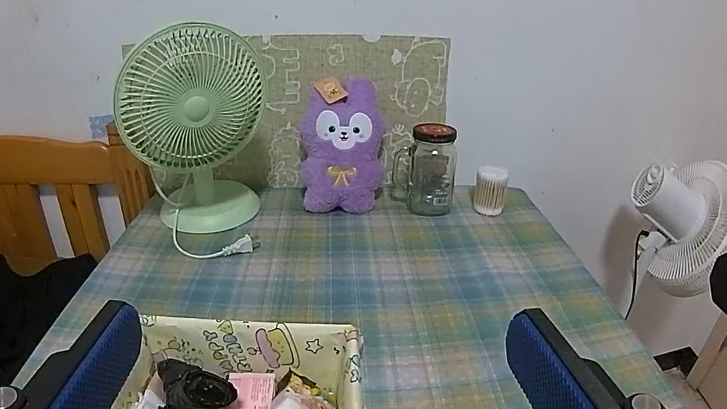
Suppose a sheet of paper hides the photo's right half. Would most of the green desk fan @ column 191, row 87 be hidden?
1. no 2. yes
1.
Working up from the photo's lower edge, would the purple plush rabbit @ column 342, row 171 be met later than the green desk fan @ column 191, row 87?
1. yes 2. no
2.
Suppose the picture is mirrored left-to-right. Is the green desk fan @ column 191, row 87 then to the right or left of the purple plush rabbit @ column 342, row 171?
1. right 2. left
1.
